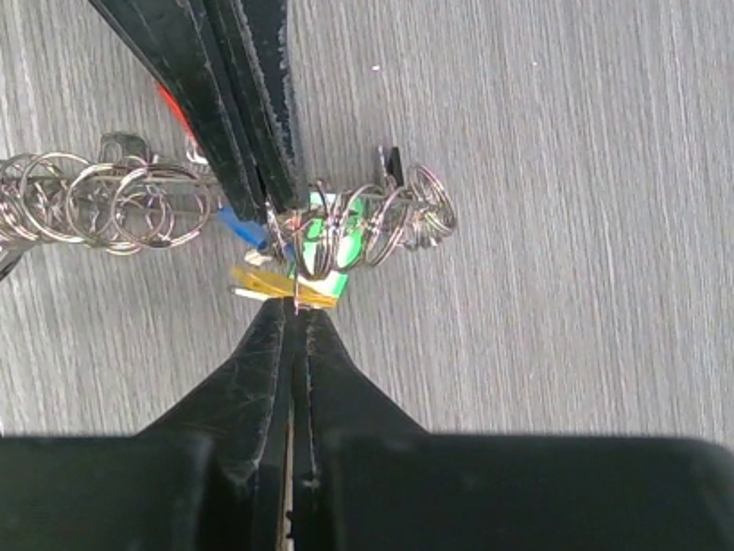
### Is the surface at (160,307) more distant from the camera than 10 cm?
yes

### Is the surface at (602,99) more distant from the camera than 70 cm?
no

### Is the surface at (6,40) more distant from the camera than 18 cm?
yes

